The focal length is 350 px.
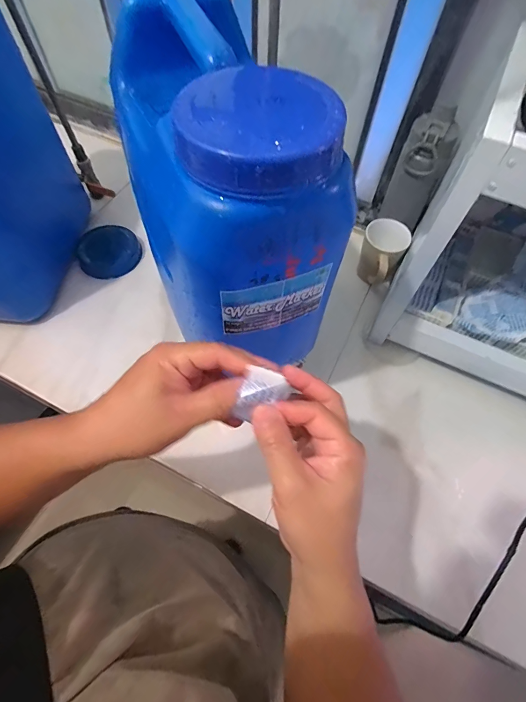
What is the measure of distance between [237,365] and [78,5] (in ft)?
3.014

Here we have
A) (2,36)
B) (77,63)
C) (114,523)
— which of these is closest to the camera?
(114,523)

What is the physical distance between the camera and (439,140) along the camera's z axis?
0.519 m

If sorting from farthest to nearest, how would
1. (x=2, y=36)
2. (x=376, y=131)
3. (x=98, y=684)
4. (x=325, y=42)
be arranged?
(x=376, y=131) > (x=325, y=42) > (x=2, y=36) > (x=98, y=684)

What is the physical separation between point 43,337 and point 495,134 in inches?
27.53

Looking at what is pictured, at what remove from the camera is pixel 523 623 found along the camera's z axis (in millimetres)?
493

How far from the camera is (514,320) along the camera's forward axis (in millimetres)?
539

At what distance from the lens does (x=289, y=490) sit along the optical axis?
24.8cm

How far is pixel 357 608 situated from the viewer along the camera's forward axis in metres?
0.243

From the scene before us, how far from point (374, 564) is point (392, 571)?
2.4cm

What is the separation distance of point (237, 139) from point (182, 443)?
42.2 centimetres

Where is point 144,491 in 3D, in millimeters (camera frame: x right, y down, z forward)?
(-416, 492, 1237)

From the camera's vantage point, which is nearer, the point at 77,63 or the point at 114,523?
the point at 114,523

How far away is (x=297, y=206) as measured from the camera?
0.246 metres

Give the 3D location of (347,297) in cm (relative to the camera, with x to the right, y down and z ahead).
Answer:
(16.0, -10.0, 66.7)

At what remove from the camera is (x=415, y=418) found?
0.579m

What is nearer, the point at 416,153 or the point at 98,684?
the point at 98,684

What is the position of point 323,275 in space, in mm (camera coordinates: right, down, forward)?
(56, -71, 331)

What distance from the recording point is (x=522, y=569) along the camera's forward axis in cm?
52.3

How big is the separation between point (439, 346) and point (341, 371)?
0.521 feet

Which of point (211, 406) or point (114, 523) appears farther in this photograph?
point (114, 523)

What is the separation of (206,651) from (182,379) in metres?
0.241

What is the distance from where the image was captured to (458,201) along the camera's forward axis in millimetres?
377
